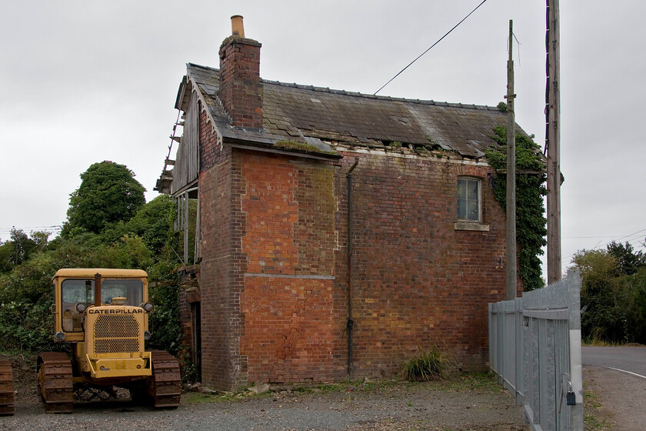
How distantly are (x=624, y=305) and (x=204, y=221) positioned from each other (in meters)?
25.3

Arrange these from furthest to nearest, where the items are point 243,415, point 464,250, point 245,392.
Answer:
point 464,250 → point 245,392 → point 243,415

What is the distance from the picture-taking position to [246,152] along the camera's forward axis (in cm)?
1552

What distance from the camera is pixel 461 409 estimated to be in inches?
479

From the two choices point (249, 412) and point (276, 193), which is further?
point (276, 193)

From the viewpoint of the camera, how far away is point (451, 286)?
1777 centimetres

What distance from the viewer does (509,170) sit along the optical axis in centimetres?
1664

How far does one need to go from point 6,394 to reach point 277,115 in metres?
8.86

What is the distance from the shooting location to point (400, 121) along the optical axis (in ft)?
63.5

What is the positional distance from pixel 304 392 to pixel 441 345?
13.8 ft

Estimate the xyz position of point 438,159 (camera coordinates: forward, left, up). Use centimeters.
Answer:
(1812, -303, 146)

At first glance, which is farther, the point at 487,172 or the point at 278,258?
the point at 487,172

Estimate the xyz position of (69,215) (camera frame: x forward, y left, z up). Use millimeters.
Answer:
(34375, 12585, 19)

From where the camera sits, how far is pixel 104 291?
43.9ft

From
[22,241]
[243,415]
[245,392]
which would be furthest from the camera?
[22,241]

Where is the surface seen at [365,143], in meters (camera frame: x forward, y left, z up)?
(17.33, -1.07, 1.80)

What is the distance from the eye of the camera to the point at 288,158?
16016mm

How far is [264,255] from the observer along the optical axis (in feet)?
50.8

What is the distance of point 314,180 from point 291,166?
68 cm

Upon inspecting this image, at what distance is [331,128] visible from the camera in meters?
17.7

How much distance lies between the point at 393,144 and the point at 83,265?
9.77m

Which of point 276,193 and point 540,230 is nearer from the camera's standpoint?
point 276,193

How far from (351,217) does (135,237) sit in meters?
10.4
